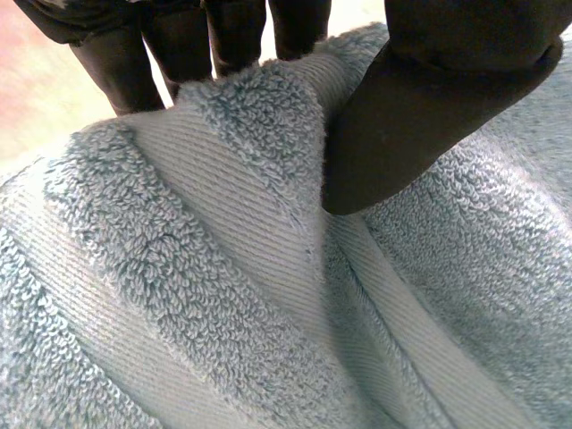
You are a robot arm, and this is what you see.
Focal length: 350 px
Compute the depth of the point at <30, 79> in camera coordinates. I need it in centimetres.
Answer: 76.5 centimetres
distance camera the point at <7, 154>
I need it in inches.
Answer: 26.9 inches
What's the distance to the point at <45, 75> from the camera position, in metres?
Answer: 0.785 metres
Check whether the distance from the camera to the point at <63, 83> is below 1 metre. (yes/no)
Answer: yes
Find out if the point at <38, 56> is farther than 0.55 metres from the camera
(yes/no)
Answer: yes
